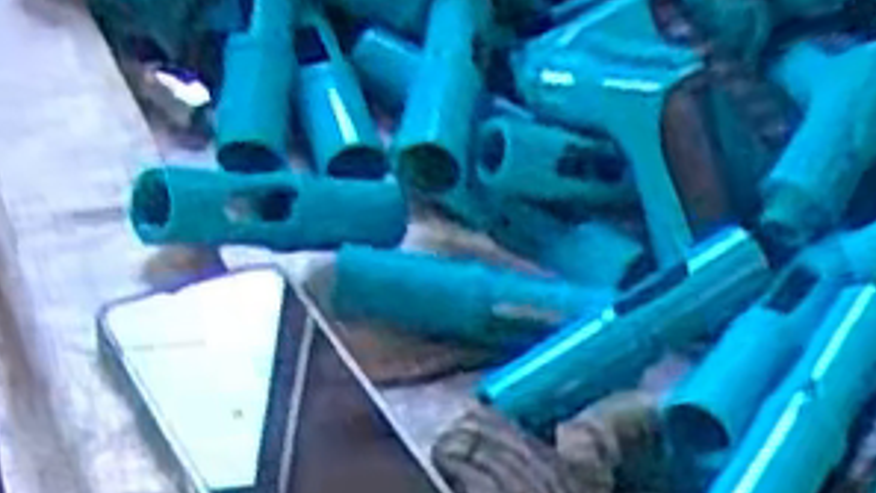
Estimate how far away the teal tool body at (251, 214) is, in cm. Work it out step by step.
Endpoints: (130, 204), (408, 216)
Actual size ~ 10.9 cm
Apparent size = sqrt((408 - 130)**2 + (216 - 204)**2) = 278 px
Focal length ~ 1670 px
Depth = focal length * actual size / apparent size = 1670 * 10.9 / 278 = 65.5 cm
